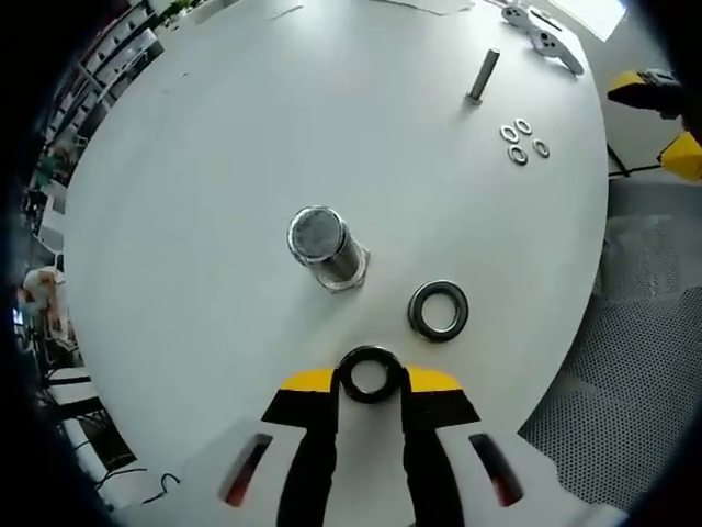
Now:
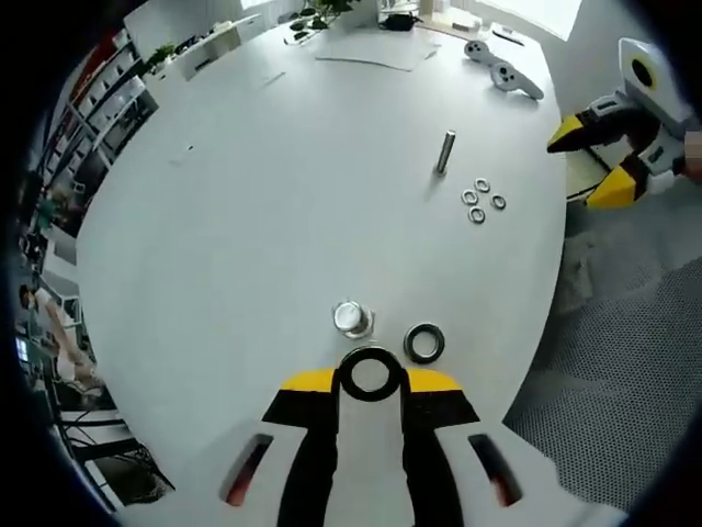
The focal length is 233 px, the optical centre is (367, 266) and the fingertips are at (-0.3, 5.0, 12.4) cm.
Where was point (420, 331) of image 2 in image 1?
[433, 293]
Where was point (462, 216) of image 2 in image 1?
[499, 153]
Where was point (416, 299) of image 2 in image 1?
[432, 255]
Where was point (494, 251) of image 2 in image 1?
[537, 202]
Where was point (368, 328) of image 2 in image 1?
[357, 276]
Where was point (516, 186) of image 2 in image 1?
[561, 136]
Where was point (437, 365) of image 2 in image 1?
[453, 344]
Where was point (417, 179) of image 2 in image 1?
[444, 107]
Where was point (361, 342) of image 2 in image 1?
[345, 298]
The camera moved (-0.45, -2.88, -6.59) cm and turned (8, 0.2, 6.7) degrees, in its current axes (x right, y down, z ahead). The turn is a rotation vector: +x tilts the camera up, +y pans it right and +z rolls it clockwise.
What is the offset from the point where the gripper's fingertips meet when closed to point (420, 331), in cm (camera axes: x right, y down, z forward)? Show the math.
In image 1: (433, 293)
Lens distortion: small
Corrected for the turn = (433, 293) rotated by (-8, -0.2, -6.7) degrees = (438, 318)
Parallax in x = 438 − 420 = 18 px
Pixels from centre = 438 − 367 = 71 px
Depth = (focal length × move right − pixels from centre × move ahead) ÷ parallax = (233 × (-0.45) − 71 × (-6.59)) ÷ 18 = (-104.85 − (-467.89)) ÷ 18 = 363.04 ÷ 18 = 20.2 cm
Right of the camera ≈ 4.8 cm
Down from the camera ≈ 5.9 cm
From the fingertips = (right, down, depth) − fingertips = (4.8, 5.9, 20.2) − (-0.3, 5.0, 12.4) = (5.1, 0.9, 7.8) cm
Would the fingertips close on that exact spot? no
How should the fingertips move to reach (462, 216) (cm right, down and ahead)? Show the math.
In image 1: (499, 153)
Lens distortion: too large to triangulate
Estimated depth ≈ 22.6 cm
Right of the camera ≈ 10.0 cm
Down from the camera ≈ -5.2 cm
From the fingertips = (right, down, depth) − fingertips = (10.0, -5.2, 22.6) − (-0.3, 5.0, 12.4) = (10.3, -10.2, 10.2) cm
Would the fingertips close on that exact spot? no
